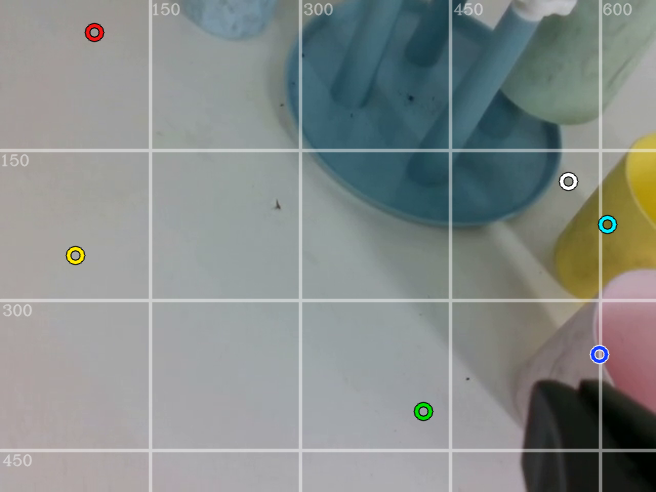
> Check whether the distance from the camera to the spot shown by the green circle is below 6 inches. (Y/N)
N
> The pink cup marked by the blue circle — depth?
Around 9.5 inches.
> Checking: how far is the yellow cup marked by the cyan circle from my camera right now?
Somewhere near 12.1 inches.
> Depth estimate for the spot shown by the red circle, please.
It's roughly 14.2 inches from the lens.
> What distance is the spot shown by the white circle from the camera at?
15.6 inches from the camera.
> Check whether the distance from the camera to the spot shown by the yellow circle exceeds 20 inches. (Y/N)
N
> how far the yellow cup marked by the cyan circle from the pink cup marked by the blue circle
About 3.6 inches apart.
